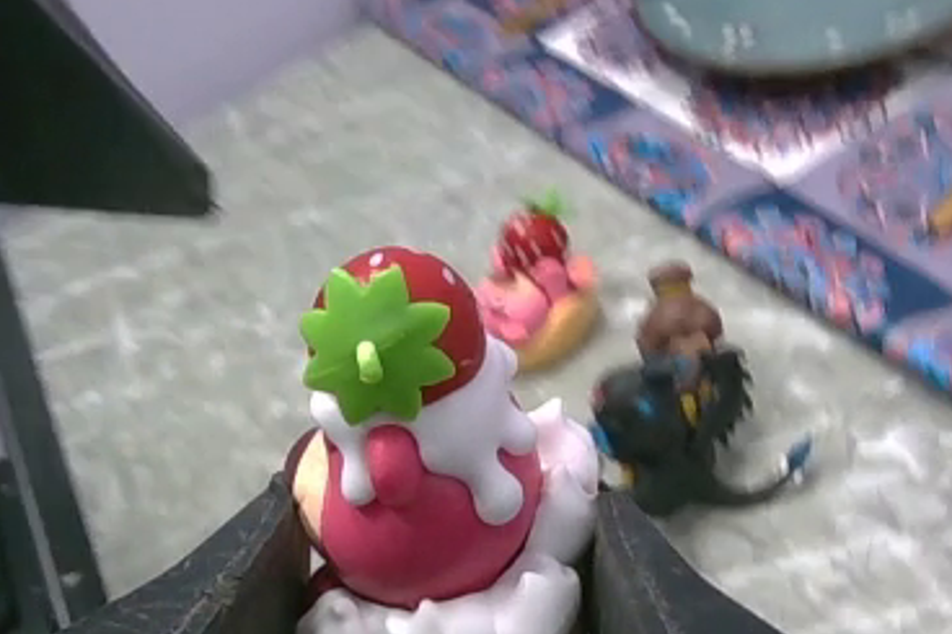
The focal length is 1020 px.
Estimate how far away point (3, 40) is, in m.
0.25
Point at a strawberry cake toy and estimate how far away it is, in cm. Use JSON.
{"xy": [443, 495], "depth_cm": 12.2}
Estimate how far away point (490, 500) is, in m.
0.12
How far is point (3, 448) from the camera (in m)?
0.53
